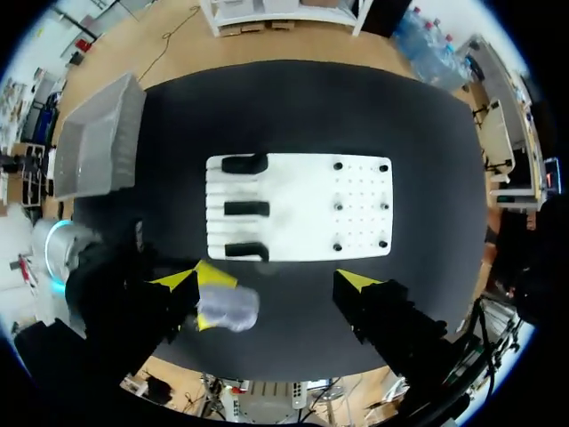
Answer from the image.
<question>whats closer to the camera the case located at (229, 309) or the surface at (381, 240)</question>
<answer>the case located at (229, 309)</answer>
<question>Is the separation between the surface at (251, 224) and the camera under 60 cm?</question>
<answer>yep</answer>
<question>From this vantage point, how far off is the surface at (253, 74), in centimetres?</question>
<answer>approx. 27.5 cm</answer>
